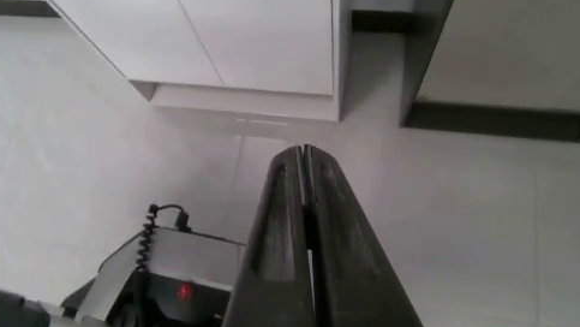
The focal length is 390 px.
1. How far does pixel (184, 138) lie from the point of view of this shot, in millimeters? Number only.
1096
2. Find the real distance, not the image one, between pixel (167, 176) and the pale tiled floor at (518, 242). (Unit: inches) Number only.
36.3
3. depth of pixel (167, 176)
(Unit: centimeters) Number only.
108.6
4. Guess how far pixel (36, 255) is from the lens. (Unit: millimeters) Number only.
1079
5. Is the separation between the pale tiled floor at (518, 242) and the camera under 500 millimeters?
No.
